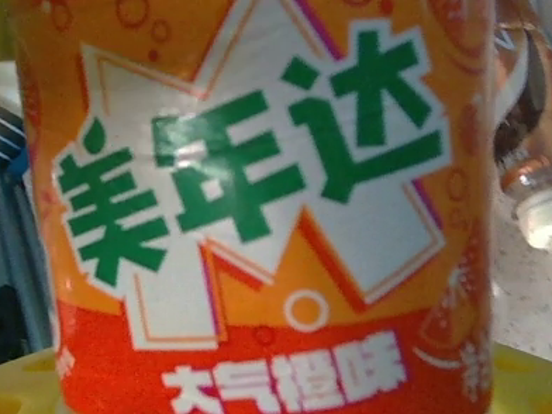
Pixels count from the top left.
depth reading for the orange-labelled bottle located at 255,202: 5.1 cm
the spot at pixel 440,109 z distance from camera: 5.4 cm
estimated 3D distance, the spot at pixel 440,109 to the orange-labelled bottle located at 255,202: 2.0 cm
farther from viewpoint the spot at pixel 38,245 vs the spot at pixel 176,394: the spot at pixel 38,245
